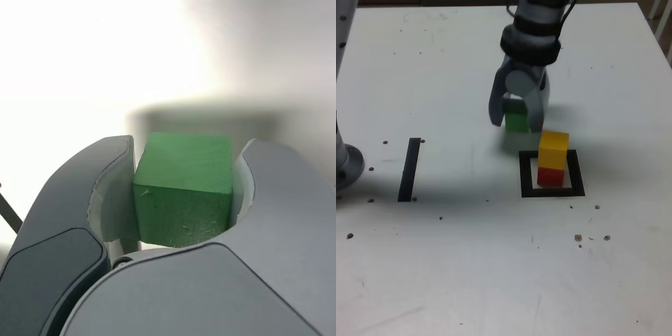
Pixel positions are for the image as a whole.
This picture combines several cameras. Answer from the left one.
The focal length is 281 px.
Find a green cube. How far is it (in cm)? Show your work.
Position in the image: (184, 188)
Opposite edges: (133, 190), (232, 190)
Size in pixels = 232 - 133 = 99 px
Actual size ≈ 3.7 cm
Depth = focal length · actual size / size in pixels = 281 · 3.7 / 99 = 10.5 cm
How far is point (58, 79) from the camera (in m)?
0.163
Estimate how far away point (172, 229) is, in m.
0.115
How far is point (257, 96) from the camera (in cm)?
14.2
